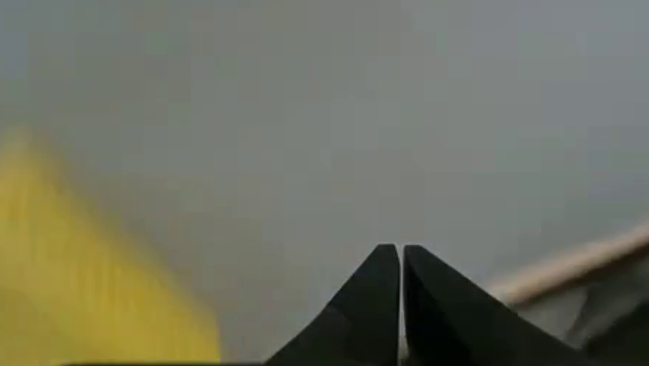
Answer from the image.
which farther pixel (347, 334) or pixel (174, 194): pixel (174, 194)
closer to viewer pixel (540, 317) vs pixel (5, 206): pixel (5, 206)
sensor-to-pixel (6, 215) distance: 17 cm
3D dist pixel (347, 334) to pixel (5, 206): 15 cm
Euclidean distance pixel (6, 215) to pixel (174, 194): 6 cm
